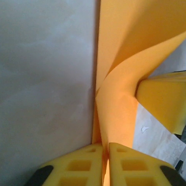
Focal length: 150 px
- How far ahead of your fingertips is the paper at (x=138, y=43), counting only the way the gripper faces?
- 2.3 cm ahead.
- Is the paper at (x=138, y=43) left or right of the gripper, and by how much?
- I'd say 1.9 cm to the right.
